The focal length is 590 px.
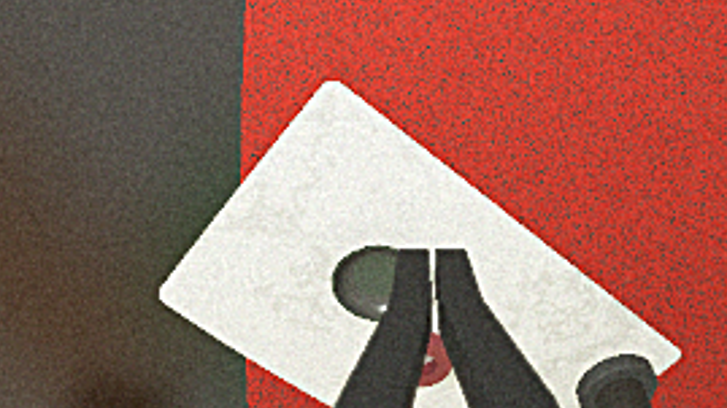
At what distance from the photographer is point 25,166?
1.325 metres

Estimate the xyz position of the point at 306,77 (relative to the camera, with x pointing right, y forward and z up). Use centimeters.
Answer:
(-4.5, 45.2, 9.8)

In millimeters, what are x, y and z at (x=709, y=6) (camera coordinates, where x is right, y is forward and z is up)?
(278, 398, 151)

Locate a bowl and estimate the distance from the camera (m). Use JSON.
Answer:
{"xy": [366, 279], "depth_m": 0.535}

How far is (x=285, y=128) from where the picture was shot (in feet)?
1.555

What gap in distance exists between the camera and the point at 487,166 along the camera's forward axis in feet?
1.570

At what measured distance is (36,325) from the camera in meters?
1.593

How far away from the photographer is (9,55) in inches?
46.66

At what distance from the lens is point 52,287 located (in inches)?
59.40

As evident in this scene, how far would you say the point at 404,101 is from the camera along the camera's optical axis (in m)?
0.456

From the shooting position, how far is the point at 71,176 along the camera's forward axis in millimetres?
1327
